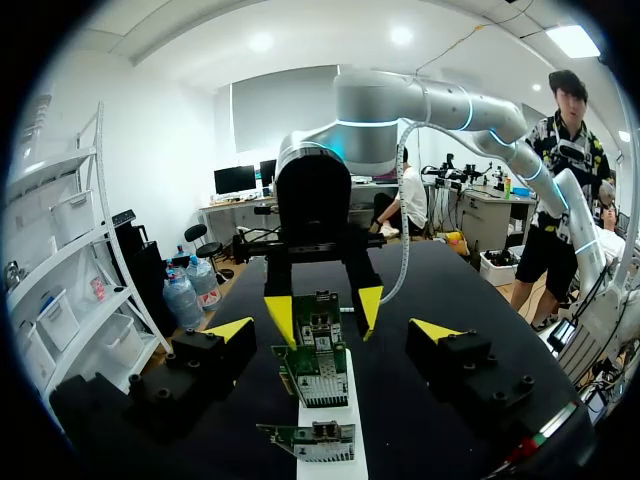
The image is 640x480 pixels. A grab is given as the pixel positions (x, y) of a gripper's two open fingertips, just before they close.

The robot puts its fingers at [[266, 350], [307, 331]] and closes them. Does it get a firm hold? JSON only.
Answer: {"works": true}

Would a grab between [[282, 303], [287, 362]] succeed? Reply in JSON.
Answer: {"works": false, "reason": "blocked"}

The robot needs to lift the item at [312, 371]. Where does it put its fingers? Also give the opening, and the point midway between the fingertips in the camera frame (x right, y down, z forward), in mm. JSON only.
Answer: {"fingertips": [[266, 341], [352, 348]], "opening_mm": 78, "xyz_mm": [-20, 87, 166]}

